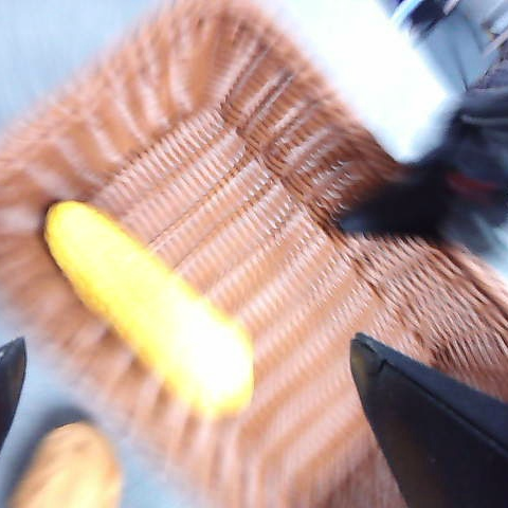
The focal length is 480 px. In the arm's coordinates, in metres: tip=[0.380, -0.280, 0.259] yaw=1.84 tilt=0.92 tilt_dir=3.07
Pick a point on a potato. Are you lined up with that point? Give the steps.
Potato: pixel (71, 466)
Going straight down, the gripper lands at: (64, 439)
Gap right in the image ≈ 0.005 m
Gap up in the image ≈ -0.014 m
Image right, in the arm's axes = (cos(yaw), sin(yaw)) = (cos(1.84), sin(1.84)) = (-0.266, 0.964)
Image up, in the arm's axes = (-sin(yaw), cos(yaw)) = (-0.964, -0.266)
Move = gap right × image right + gap up × image up = 0.005 × (-0.266, 0.964) + (-0.014) × (-0.964, -0.266) = (0.012, 0.009) m
Target = tip + move = (0.380, -0.280) + (0.012, 0.009) = (0.392, -0.271) m
Length of the move = √(0.012² + 0.009²) = 0.015 m
Lined up (within 0.02 m)? 0.015 < 0.02, so yes
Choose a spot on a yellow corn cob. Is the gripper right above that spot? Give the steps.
Yellow corn cob: pixel (151, 307)
Going straight down, the gripper lands at: (64, 439)
Gap right in the image ≈ 0.032 m
Gap up in the image ≈ 0.067 m
Image right, in the arm's axes = (cos(yaw), sin(yaw)) = (cos(1.84), sin(1.84)) = (-0.266, 0.964)
Image up, in the arm's axes = (-sin(yaw), cos(yaw)) = (-0.964, -0.266)
Move = gap right × image right + gap up × image up = 0.032 × (-0.266, 0.964) + 0.067 × (-0.964, -0.266) = (-0.073, 0.013) m
Target = tip + move = (0.380, -0.280) + (-0.073, 0.013) = (0.307, -0.267) m
Length of the move = √((-0.073)² + 0.013²) = 0.074 m
Lined up (within 0.02 m)? 0.074 ≥ 0.02, so no
